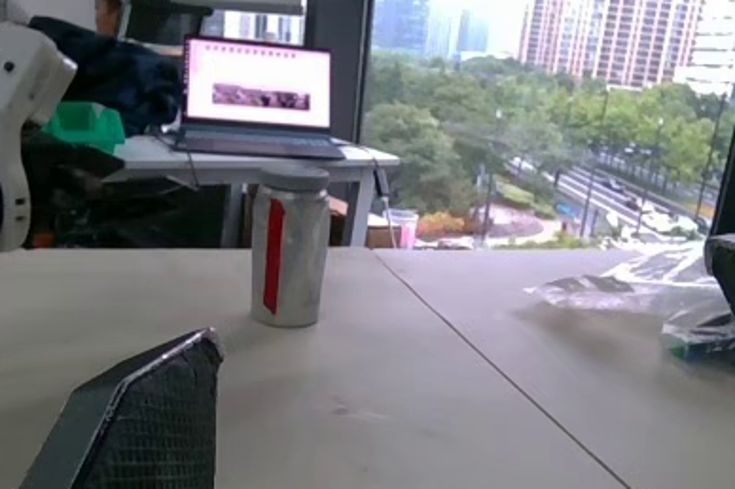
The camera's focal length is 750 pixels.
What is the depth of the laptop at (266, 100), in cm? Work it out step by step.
Actual span ≈ 29.5 cm
Edges: (187, 93), (328, 106)
Span in pixels = √((328 - 187)² + (106 - 93)²) = 142 px
Distance from the camera = focal length · actual span / span in pixels = 750 · 29.5 / 142 = 155.8 cm
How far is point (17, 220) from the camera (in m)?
0.383
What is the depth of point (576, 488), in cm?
38.4
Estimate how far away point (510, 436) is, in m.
0.431
